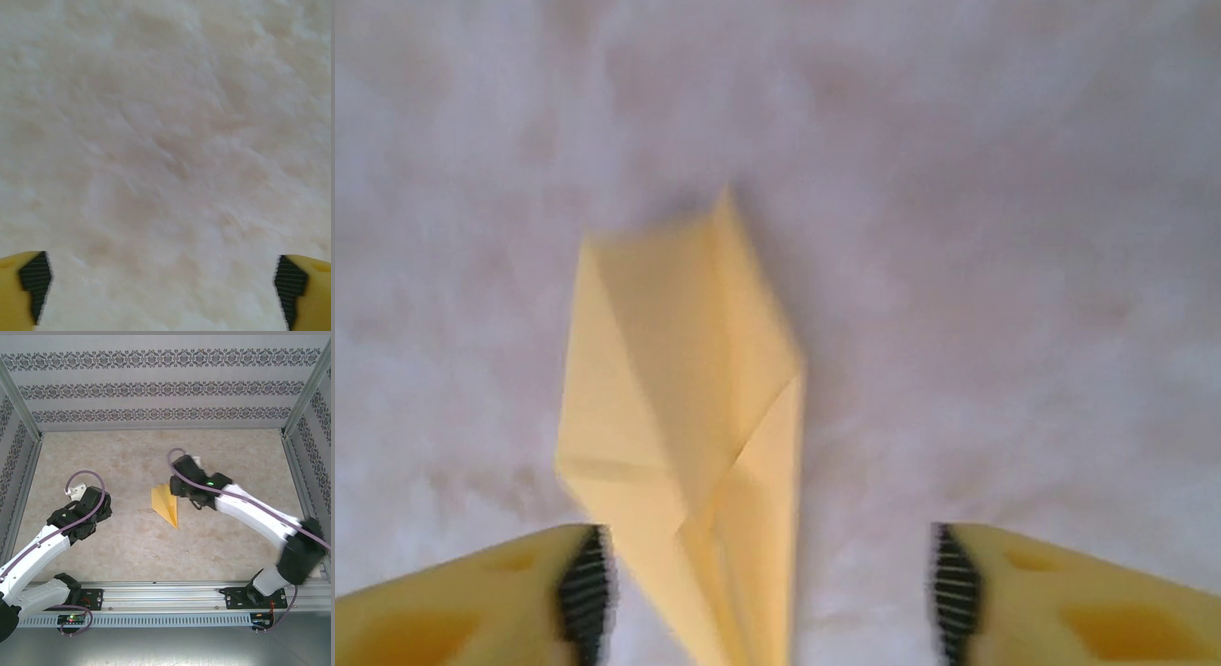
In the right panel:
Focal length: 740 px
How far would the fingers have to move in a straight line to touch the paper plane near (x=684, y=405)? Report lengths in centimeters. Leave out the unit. 19.4
